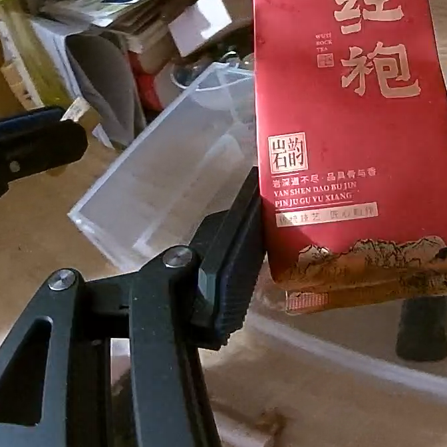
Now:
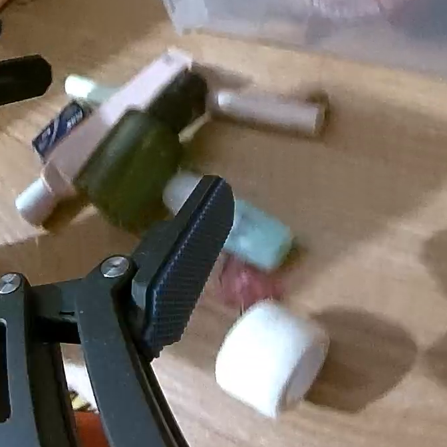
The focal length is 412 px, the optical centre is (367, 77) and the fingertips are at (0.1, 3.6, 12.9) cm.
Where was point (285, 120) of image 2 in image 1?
[234, 442]
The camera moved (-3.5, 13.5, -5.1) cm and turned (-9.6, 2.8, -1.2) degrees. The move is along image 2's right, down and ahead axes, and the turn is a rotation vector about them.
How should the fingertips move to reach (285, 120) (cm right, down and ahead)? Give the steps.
Same point in image 1: (234, 442)
Lens distortion: too large to triangulate
Depth by eye ~ 21.5 cm
Right of the camera = (x - centre x) * depth / focal length = (285 - 367) * 21.5 / 412 = -4.3 cm
Down from the camera = (y - centre y) * depth / focal length = (120 - 77) * 21.5 / 412 = 2.2 cm
From the fingertips = (right, down, depth) - fingertips = (-4.3, 2.2, 21.5) - (0.1, 3.6, 12.9) = (-4.4, -1.4, 8.6) cm
Between the fingers? no
